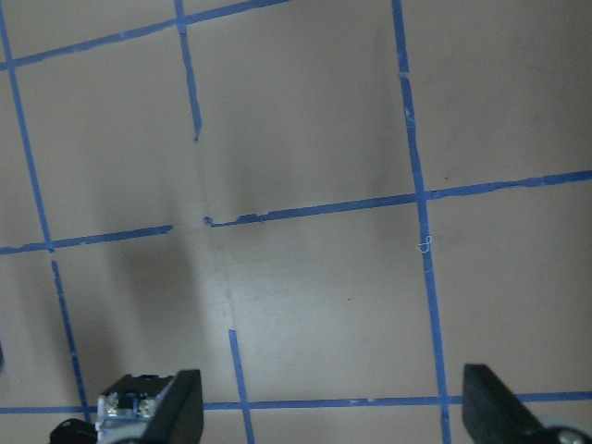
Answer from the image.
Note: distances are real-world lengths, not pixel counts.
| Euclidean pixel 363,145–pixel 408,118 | 55 mm |
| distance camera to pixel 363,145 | 477 mm |
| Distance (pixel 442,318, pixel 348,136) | 231 mm |
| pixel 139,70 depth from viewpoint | 517 mm |
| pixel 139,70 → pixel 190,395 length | 479 mm |
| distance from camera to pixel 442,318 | 486 mm |
